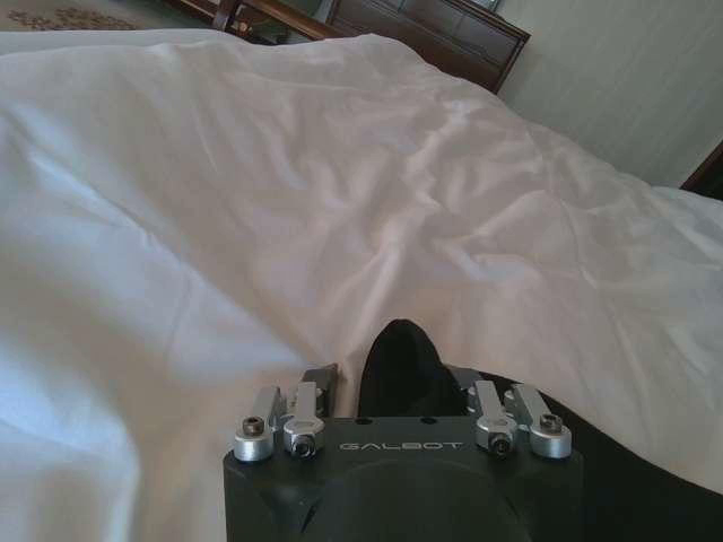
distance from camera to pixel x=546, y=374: 271 mm
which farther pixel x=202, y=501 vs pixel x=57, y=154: Pixel x=57, y=154
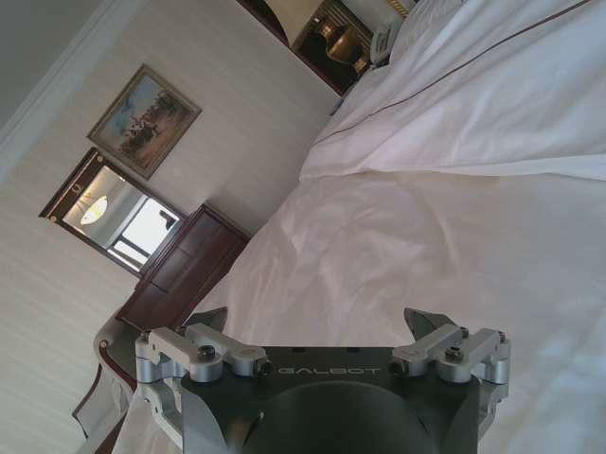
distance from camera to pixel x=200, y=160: 3314 mm
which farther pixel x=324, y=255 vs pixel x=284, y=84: Pixel x=284, y=84
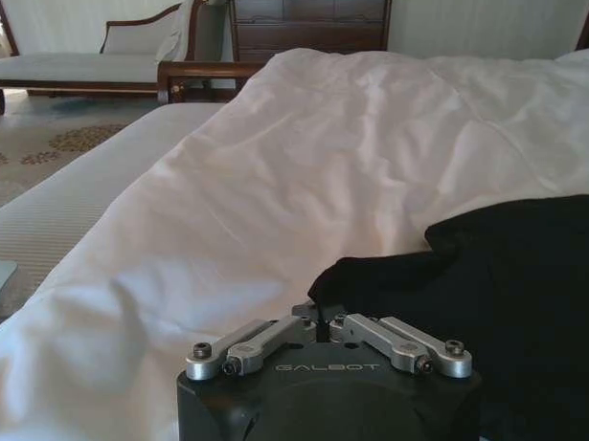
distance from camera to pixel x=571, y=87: 875 mm
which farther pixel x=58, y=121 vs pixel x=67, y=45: Pixel x=67, y=45
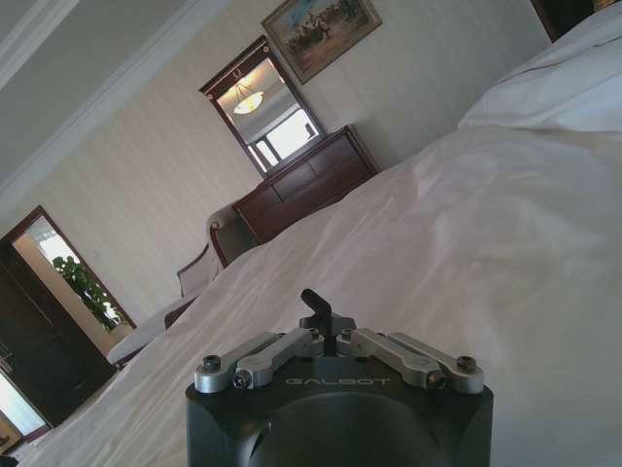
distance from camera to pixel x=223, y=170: 3562 mm
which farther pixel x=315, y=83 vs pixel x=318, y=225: Pixel x=315, y=83
